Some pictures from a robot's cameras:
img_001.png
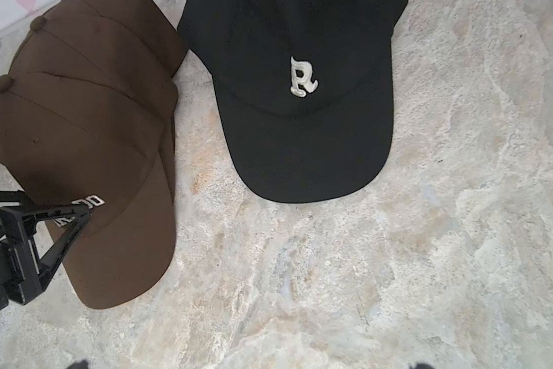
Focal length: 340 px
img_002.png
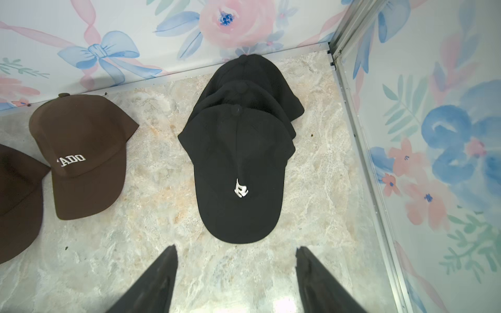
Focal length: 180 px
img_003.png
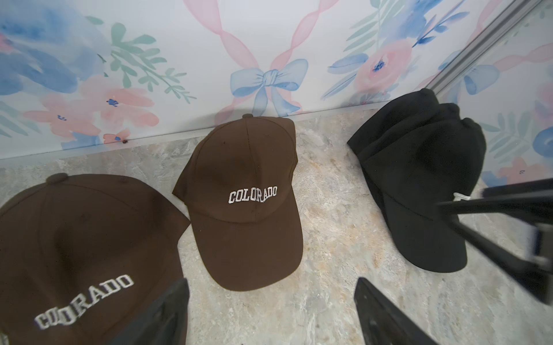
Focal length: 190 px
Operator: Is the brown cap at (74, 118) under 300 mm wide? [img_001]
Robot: yep
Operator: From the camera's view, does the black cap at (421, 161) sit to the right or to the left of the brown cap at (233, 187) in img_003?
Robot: right
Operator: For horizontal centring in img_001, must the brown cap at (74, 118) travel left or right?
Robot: right
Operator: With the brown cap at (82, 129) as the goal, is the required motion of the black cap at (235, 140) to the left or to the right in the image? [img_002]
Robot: left
